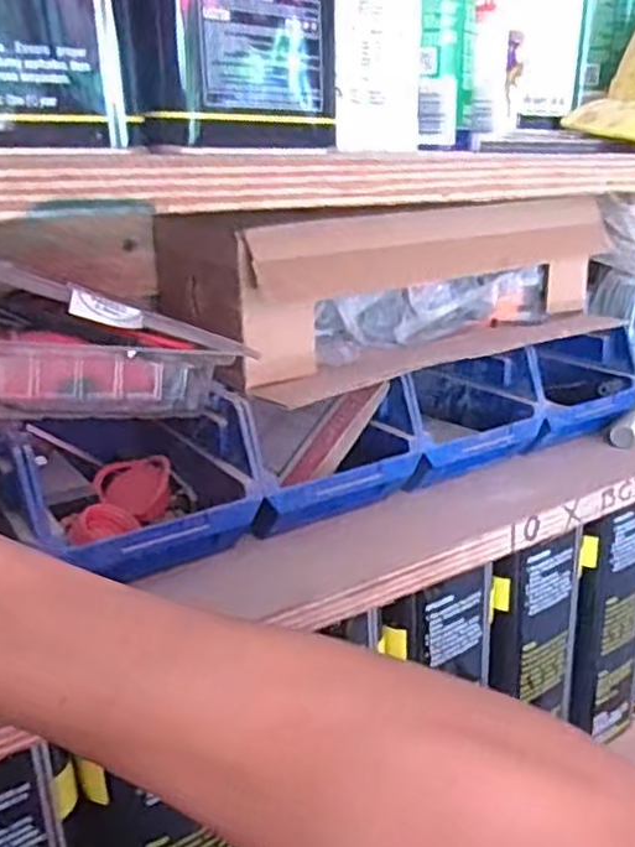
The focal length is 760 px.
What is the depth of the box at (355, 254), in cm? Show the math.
Endpoints: (160, 309), (585, 288)
Real size: about 28.1 cm
Apparent size = sqrt((585 - 160)^2 + (309 - 288)^2) = 426 px
Distance from the camera = focal length * real size / apparent size = 760 * 28.1 / 426 = 50.1 cm
